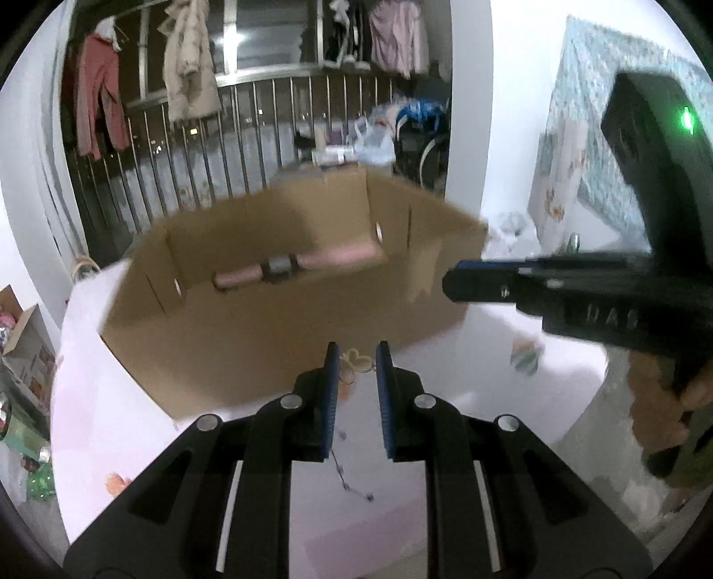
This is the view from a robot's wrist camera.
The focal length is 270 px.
Operator: distance camera the surface at <382, 324>
Robot: 20.0 cm.
Operator: How distant is the surface at <382, 324> from the surface at <551, 99>?
Robot: 176.4 cm.
Operator: Pick the farther one: the surface at <344, 171> or the surface at <551, 99>.
Robot: The surface at <551, 99>.
Operator: distance from camera to the surface at <293, 65>?
Robot: 163.4 cm.
Operator: Estimate how far from the lens the surface at <264, 174> is.
Robot: 201.8 cm.
Operator: Do you think the surface at <410, 246> or the surface at <309, 112> is closer to the camera?
Robot: The surface at <410, 246>.
